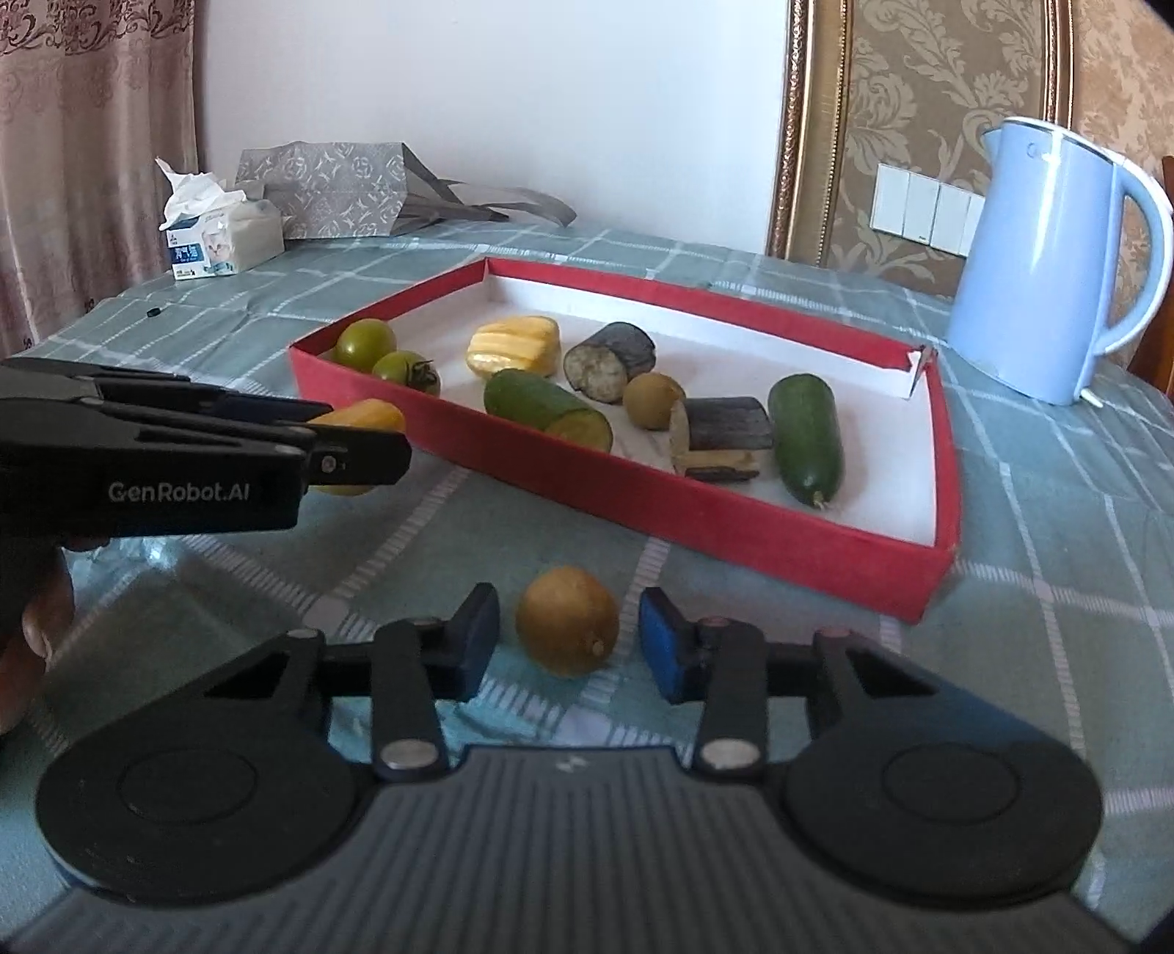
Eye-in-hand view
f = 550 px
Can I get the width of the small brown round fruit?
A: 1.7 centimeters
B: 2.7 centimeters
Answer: B
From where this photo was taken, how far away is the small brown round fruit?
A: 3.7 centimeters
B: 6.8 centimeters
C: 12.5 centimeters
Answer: C
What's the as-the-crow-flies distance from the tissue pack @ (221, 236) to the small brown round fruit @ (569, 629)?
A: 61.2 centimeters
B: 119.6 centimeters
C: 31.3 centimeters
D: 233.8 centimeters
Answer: A
